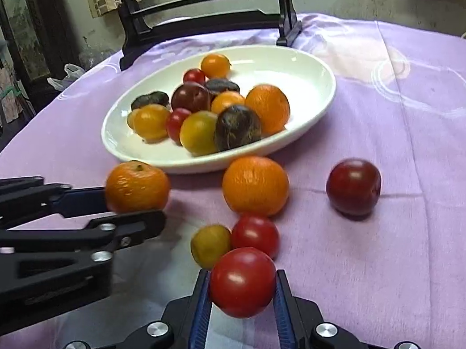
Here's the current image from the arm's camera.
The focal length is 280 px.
Which has more distance from the camera: the red tomato located at <242, 282> or the plate? plate
The red tomato located at <242, 282> width? Use cm. Just the number. 2.7
Kindly provide the distance between the black stand located at <140, 36> and the red tomato located at <242, 282>. Use cm. Just the number. 61.9
From the camera, how far is the black stand located at <140, 36>? Use cm. Just the number. 50.1
